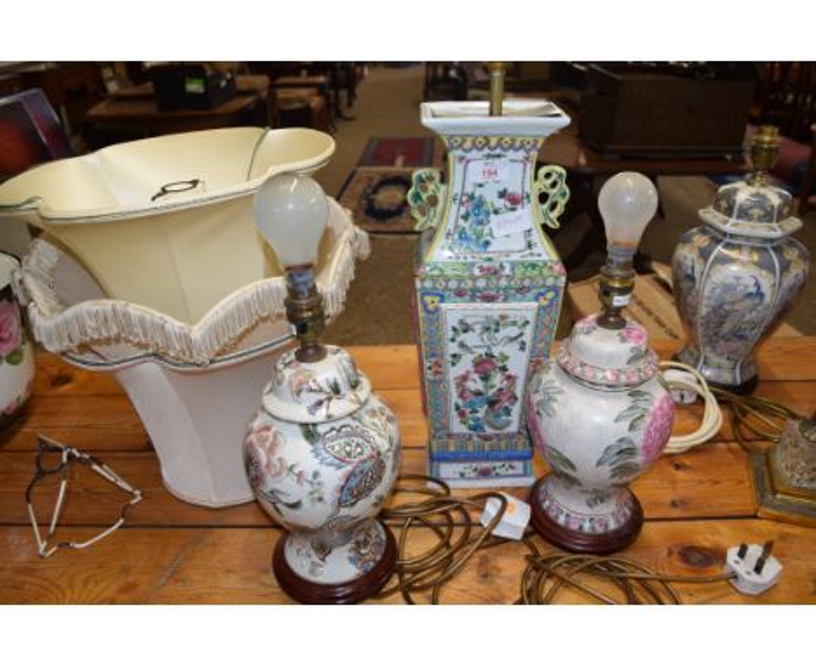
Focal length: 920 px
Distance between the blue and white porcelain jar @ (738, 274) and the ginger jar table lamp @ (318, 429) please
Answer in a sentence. A string stretched from the blue and white porcelain jar @ (738, 274) to the ginger jar table lamp @ (318, 429) would measure 54.1 cm.
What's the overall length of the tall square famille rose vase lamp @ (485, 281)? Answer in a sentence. Judging from the image, the tall square famille rose vase lamp @ (485, 281) is about 41.6 cm long.
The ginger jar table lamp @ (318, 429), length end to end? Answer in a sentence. In the real world, the longest dimension of the ginger jar table lamp @ (318, 429) is about 37.9 cm.
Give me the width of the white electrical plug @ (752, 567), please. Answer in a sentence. The breadth of the white electrical plug @ (752, 567) is about 5.3 cm.
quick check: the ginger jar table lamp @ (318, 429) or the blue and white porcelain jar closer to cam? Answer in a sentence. The nearer to the camera, of the ginger jar table lamp @ (318, 429) and the blue and white porcelain jar, is the ginger jar table lamp.
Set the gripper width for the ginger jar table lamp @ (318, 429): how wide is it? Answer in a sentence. Edge to edge, the ginger jar table lamp @ (318, 429) spans 13.4 cm.
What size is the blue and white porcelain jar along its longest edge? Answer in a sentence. Physically, the blue and white porcelain jar is about 30.4 cm in length.
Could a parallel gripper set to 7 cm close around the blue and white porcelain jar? No
